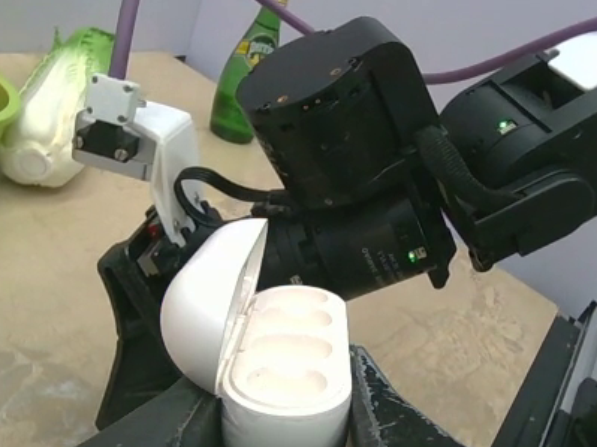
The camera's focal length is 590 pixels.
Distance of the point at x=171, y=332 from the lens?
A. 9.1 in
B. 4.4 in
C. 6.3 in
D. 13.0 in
B
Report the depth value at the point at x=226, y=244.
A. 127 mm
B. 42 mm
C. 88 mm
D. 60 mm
A
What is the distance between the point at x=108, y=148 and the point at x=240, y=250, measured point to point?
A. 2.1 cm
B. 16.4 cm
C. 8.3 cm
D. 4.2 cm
B
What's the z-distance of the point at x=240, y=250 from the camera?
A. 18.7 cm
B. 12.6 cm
B
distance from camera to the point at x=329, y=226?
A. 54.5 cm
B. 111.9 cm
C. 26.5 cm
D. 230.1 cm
C
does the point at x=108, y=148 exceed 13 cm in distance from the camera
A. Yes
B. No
A
